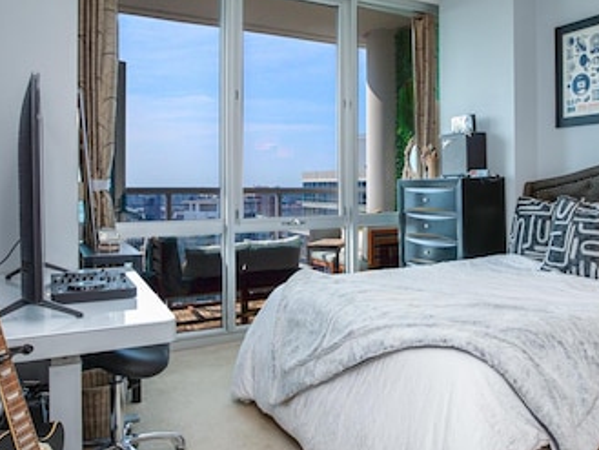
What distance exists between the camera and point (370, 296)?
2430mm

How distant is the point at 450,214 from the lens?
3.94m

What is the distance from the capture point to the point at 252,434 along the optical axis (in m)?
2.68

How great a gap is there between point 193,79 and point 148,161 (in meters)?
0.70

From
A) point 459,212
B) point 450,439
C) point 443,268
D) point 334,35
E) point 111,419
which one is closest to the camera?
point 450,439

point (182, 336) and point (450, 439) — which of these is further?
point (182, 336)

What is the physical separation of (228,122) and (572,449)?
3.27m

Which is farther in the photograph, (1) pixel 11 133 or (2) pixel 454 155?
(2) pixel 454 155

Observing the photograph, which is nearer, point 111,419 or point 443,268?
point 111,419

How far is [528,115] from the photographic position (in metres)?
3.94

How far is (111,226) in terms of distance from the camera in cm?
385

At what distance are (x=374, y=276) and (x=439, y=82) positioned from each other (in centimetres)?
255

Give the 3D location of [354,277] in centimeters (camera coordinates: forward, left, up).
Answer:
(287, -30, -27)

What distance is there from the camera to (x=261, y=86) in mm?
4367

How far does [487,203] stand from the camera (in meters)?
3.95

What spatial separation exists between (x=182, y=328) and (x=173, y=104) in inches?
65.6

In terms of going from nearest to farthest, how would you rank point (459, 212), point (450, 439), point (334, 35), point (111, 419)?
point (450, 439)
point (111, 419)
point (459, 212)
point (334, 35)

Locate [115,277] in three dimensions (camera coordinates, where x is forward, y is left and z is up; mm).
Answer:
(2183, 676, -190)

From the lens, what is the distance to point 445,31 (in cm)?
463

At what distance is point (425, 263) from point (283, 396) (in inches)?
79.4

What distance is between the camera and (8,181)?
2.72 metres

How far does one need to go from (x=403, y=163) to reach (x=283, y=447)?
2.98 metres

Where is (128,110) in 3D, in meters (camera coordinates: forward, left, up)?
(4.03, 1.19, 0.83)
